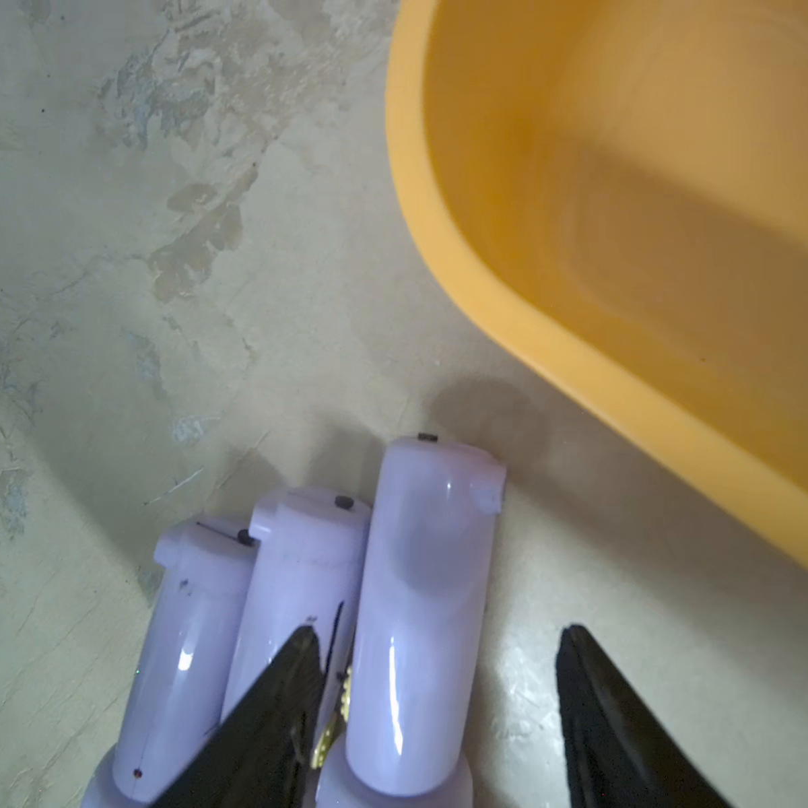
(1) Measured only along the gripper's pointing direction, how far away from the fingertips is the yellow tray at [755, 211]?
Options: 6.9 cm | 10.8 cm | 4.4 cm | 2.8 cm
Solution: 6.9 cm
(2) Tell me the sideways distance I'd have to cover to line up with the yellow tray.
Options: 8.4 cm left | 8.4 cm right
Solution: 8.4 cm right
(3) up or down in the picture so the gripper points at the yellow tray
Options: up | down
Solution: up
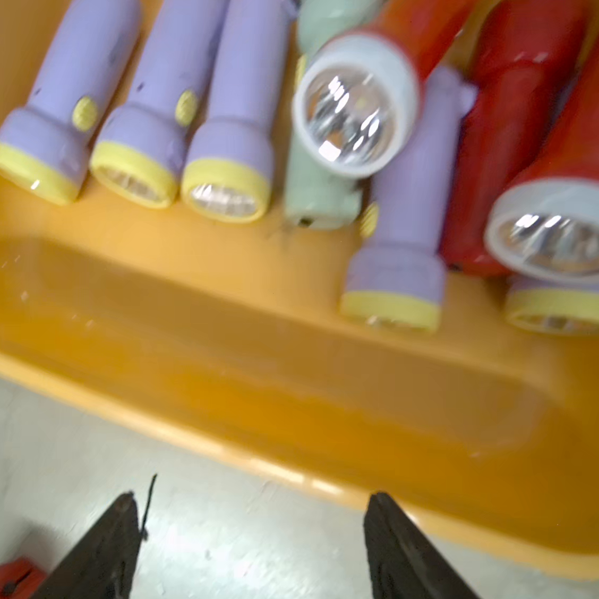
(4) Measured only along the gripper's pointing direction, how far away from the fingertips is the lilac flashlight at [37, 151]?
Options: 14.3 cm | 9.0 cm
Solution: 14.3 cm
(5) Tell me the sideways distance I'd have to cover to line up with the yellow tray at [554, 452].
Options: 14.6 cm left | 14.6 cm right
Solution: 14.6 cm right
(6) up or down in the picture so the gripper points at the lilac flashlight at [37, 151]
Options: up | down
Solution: up
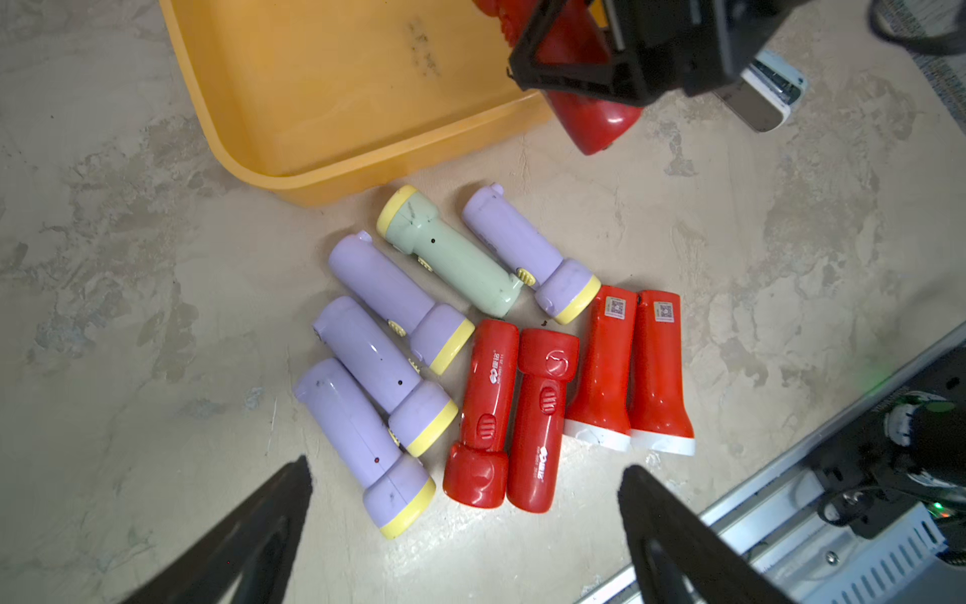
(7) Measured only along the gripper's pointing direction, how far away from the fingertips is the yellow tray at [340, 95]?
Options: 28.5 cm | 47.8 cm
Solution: 28.5 cm
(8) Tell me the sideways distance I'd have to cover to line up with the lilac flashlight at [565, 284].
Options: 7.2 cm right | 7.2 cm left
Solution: 7.2 cm right
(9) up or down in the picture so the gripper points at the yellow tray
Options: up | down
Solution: up
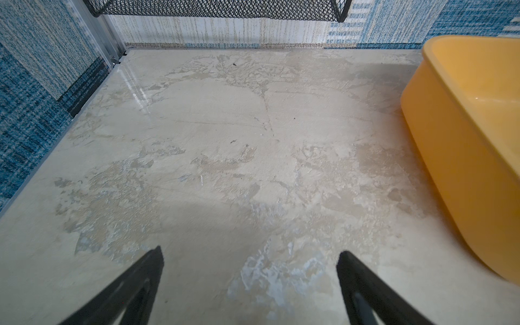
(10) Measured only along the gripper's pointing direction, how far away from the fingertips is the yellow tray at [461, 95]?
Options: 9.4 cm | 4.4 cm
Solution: 9.4 cm
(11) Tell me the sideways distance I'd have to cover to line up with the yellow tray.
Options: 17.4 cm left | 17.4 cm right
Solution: 17.4 cm right
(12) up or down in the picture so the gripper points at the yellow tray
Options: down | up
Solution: up
